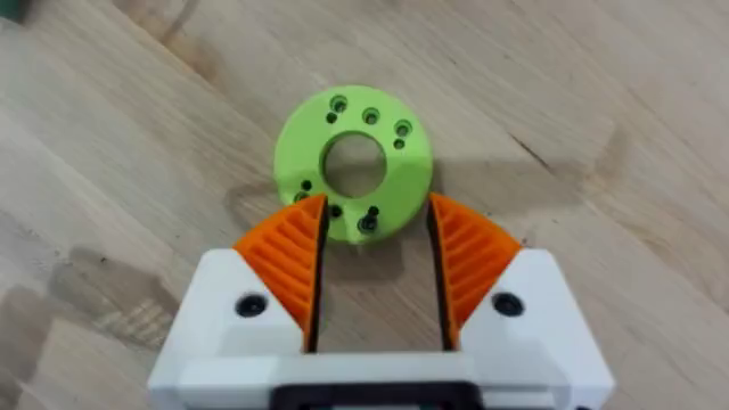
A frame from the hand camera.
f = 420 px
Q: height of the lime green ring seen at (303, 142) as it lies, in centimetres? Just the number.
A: 2.1
